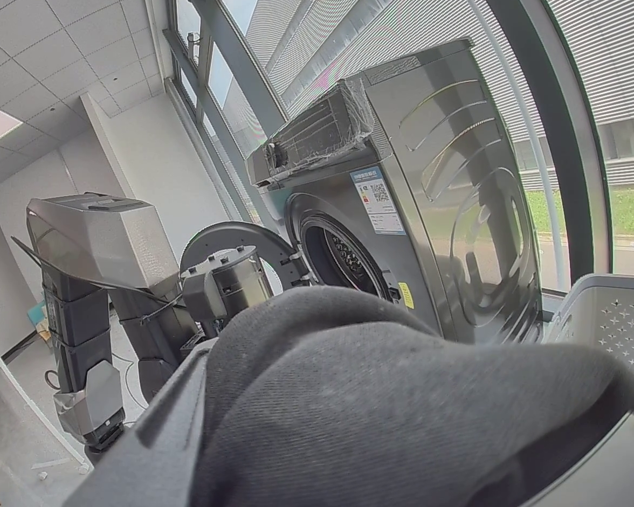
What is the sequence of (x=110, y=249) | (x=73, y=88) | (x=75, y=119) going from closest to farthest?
(x=110, y=249) < (x=73, y=88) < (x=75, y=119)

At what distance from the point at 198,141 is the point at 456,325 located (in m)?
5.036

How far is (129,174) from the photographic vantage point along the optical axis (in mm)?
3636

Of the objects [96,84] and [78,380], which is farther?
[96,84]

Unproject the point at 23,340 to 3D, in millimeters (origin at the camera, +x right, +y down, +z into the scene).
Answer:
(-5447, 2094, 3514)

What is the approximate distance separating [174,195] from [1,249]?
3798 mm

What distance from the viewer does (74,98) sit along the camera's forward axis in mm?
2623

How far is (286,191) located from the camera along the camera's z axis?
73.2 centimetres

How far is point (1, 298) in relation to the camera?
10.539 ft

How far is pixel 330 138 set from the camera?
0.435 m

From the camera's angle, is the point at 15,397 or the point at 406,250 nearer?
the point at 406,250

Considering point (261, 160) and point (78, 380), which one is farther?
point (261, 160)

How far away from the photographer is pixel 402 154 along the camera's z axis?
0.415 m

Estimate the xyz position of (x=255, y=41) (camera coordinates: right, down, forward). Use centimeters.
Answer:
(-34.0, -138.4, 146.7)

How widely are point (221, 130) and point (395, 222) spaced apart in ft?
11.292

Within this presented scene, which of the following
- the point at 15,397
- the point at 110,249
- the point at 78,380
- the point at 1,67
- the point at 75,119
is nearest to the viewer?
the point at 110,249

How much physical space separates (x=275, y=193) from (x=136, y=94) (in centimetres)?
490.9

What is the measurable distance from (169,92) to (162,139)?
927 mm

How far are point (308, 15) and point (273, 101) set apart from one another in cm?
71.4

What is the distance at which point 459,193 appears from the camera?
0.486 metres

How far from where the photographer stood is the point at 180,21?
2210mm

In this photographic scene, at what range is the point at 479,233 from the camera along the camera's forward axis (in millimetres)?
526

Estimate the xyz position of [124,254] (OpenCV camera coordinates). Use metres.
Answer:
(-0.157, 0.006, 0.197)
